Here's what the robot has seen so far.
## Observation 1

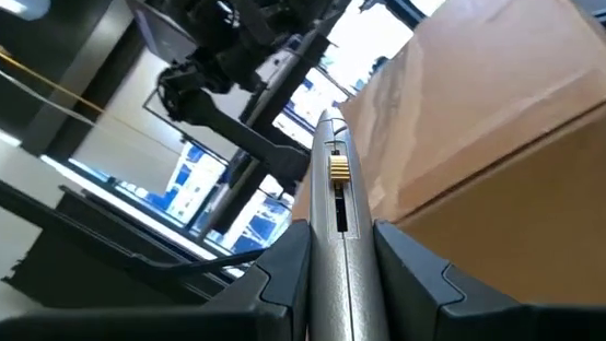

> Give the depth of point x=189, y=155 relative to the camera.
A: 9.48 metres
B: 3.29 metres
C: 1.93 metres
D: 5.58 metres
B: 3.29 metres
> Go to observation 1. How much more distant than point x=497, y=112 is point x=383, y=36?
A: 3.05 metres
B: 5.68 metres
A: 3.05 metres
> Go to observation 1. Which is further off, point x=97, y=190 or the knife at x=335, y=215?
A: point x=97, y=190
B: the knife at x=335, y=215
A: point x=97, y=190
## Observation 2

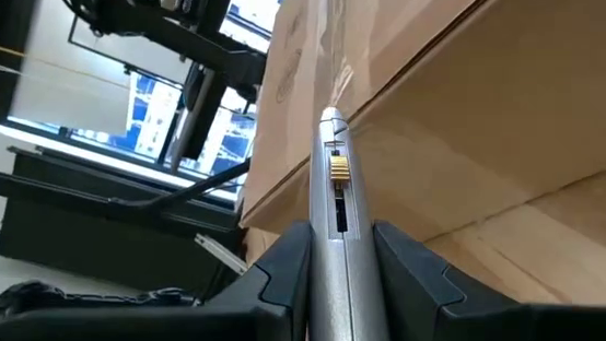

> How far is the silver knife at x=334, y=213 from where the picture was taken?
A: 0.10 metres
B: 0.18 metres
A: 0.10 metres
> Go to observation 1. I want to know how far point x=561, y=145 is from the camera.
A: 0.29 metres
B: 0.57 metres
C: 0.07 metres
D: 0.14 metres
D: 0.14 metres
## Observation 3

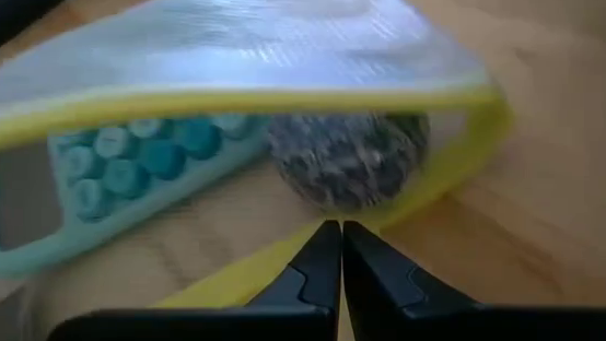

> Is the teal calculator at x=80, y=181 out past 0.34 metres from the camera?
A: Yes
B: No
B: No
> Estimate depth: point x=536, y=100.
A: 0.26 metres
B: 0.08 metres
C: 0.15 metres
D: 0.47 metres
C: 0.15 metres
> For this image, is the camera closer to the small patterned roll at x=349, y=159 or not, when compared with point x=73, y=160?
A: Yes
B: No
A: Yes
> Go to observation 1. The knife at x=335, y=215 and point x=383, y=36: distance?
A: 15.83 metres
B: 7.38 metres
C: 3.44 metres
C: 3.44 metres
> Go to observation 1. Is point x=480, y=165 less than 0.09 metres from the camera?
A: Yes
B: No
B: No
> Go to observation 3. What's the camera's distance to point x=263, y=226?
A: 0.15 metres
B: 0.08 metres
A: 0.15 metres
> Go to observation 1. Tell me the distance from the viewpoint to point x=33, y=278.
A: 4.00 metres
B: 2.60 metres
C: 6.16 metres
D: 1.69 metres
B: 2.60 metres
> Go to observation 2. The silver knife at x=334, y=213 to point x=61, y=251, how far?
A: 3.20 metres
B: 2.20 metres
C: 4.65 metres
A: 3.20 metres
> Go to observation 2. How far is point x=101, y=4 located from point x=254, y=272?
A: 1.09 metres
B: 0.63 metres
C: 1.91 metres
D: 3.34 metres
B: 0.63 metres
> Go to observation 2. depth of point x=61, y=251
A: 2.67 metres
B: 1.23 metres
A: 2.67 metres
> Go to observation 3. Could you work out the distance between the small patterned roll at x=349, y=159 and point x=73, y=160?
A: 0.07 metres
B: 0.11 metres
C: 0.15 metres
C: 0.15 metres
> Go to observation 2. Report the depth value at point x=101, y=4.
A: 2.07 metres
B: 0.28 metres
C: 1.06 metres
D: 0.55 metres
D: 0.55 metres
